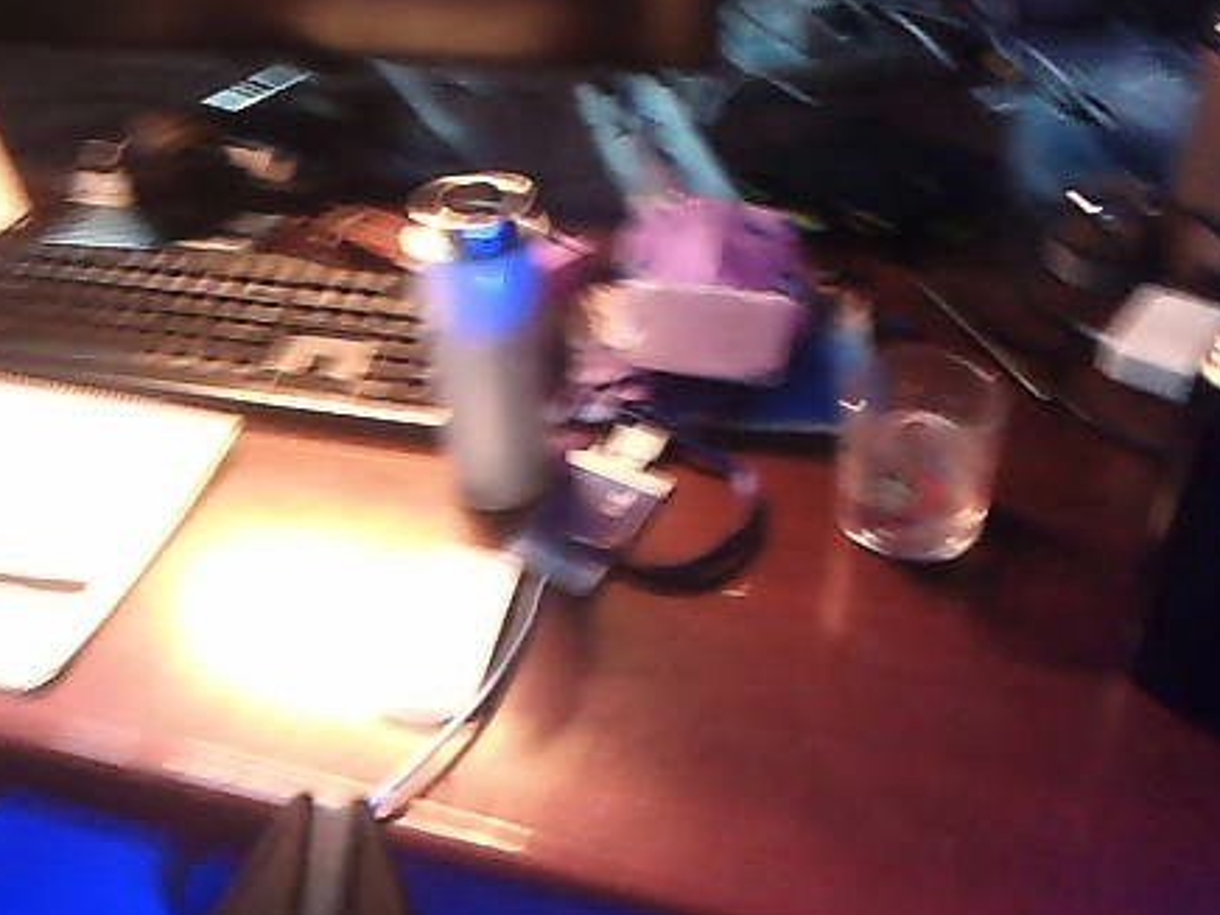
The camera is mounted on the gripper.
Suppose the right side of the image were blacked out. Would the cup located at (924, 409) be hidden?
yes
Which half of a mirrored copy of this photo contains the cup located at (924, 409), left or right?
left
